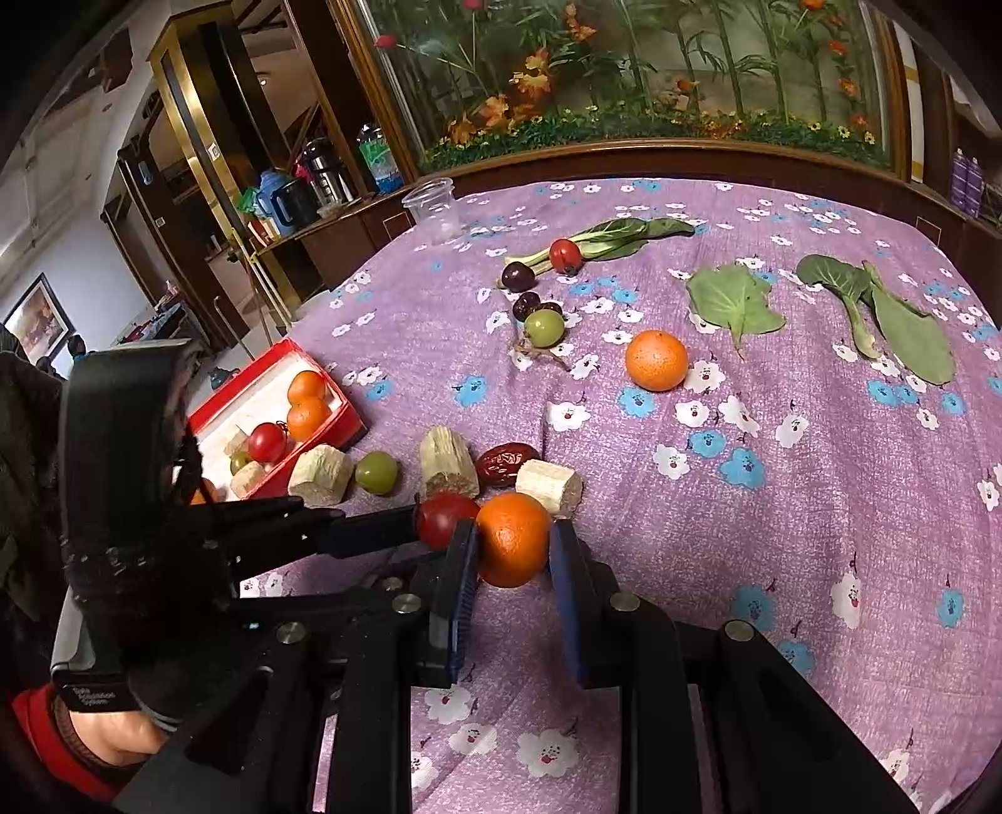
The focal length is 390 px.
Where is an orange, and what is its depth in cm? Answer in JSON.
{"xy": [513, 521], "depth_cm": 12.3}
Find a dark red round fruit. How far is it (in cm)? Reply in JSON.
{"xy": [516, 278], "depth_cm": 32.1}
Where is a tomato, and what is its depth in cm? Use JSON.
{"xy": [443, 510], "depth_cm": 16.2}
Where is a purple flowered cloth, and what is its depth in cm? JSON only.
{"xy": [812, 493], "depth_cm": 13.8}
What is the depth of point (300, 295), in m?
1.892
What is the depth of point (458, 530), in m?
0.112
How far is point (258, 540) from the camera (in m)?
0.128
